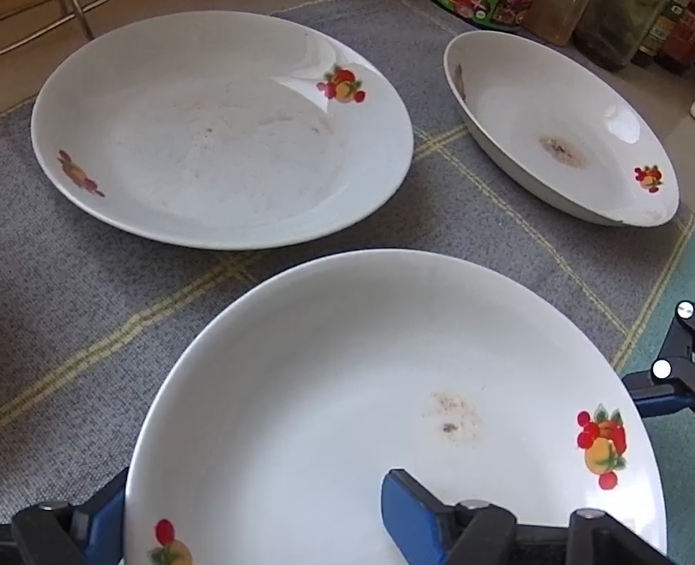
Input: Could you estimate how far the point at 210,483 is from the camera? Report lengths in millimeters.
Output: From the lens, the point at 210,483 is about 137 mm away.
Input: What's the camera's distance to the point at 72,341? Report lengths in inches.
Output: In this image, the depth of the point at 72,341 is roughly 7.4 in.
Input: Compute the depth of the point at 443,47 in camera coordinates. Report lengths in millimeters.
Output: The point at 443,47 sits 384 mm from the camera.
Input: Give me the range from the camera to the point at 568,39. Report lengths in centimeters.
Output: The point at 568,39 sits 47.1 cm from the camera.
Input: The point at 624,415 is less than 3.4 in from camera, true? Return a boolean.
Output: false
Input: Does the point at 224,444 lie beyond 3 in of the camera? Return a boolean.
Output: true
